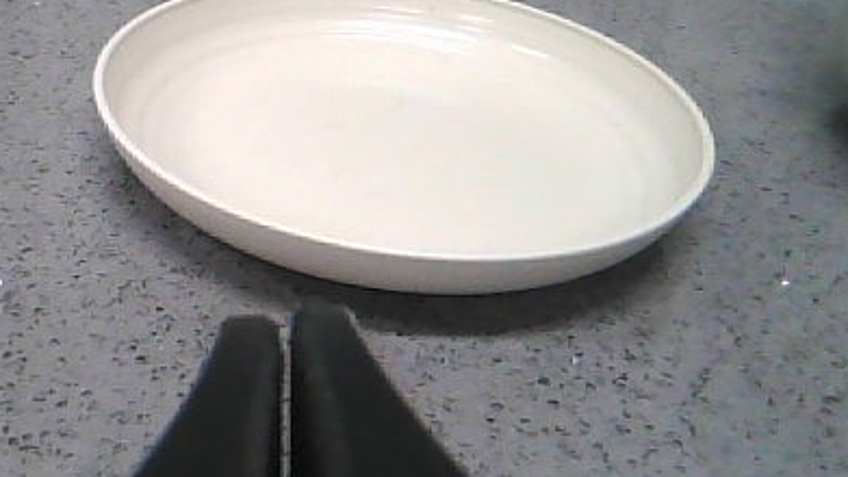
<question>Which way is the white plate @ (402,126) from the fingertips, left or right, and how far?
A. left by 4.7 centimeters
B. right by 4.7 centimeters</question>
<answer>B</answer>
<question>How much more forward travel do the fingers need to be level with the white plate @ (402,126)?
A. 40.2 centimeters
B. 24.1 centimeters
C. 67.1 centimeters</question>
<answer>B</answer>
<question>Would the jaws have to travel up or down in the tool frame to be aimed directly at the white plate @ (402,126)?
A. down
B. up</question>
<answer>A</answer>
